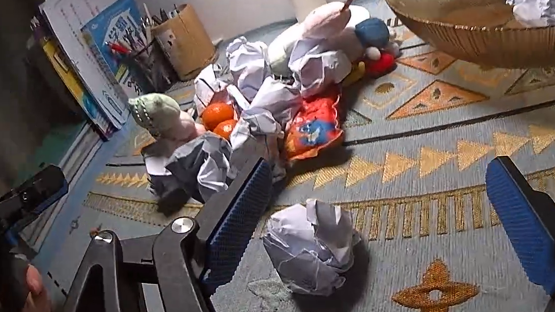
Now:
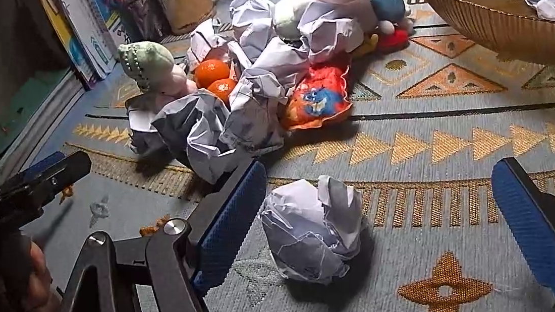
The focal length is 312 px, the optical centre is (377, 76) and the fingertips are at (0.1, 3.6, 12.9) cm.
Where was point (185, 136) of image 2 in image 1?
[196, 175]
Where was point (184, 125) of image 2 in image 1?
[194, 166]
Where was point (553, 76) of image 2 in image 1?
[535, 78]
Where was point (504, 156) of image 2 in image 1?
[490, 160]
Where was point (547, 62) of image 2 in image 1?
[528, 65]
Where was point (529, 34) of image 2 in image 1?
[505, 41]
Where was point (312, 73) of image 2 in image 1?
[306, 106]
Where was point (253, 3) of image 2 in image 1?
[247, 47]
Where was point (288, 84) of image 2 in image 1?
[284, 119]
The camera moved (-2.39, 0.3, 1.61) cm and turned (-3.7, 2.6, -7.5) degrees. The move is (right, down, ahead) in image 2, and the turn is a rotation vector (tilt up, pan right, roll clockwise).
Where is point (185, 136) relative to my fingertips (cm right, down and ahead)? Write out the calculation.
Same point in image 1: (196, 175)
Lens distortion: too large to triangulate
Estimated depth ~ 18.3 cm
Right of the camera ~ -13.2 cm
Down from the camera ~ 4.2 cm
Offset = (right, down, depth) - fingertips = (-13.2, 4.2, 18.3) - (0.1, 3.6, 12.9) = (-13.3, 0.6, 5.4) cm
Is that point where the fingertips would close? no
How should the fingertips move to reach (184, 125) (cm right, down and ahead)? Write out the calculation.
Same point in image 1: (194, 166)
Lens distortion: too large to triangulate
Estimated depth ~ 18.3 cm
Right of the camera ~ -13.2 cm
Down from the camera ~ 3.4 cm
Offset = (right, down, depth) - fingertips = (-13.2, 3.4, 18.3) - (0.1, 3.6, 12.9) = (-13.3, -0.2, 5.4) cm
Is that point where the fingertips would close? no
